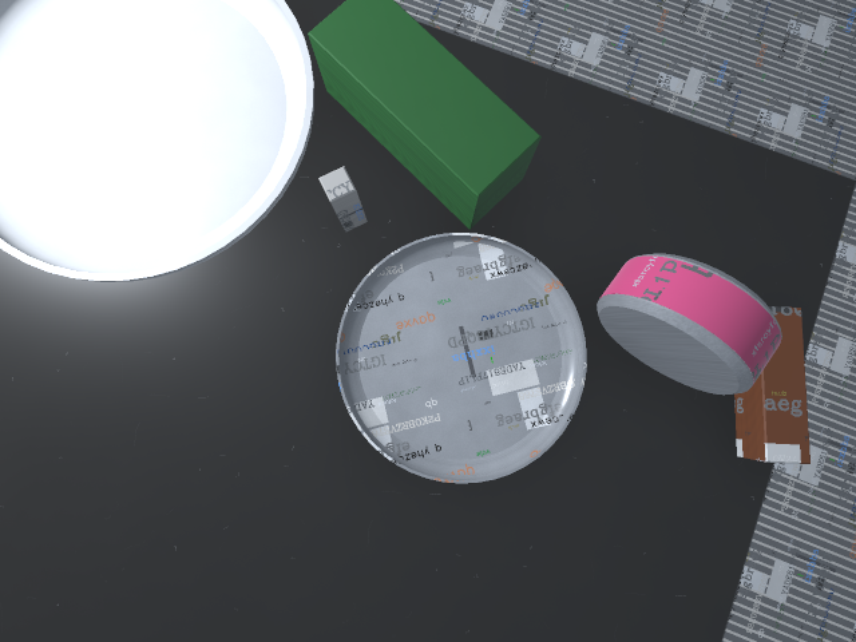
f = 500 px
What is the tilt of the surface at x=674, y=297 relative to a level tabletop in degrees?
About 31°
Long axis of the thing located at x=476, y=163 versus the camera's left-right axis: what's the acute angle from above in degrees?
About 46°
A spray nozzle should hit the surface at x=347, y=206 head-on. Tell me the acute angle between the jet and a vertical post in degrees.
About 90°
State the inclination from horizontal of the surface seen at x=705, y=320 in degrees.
About 8°
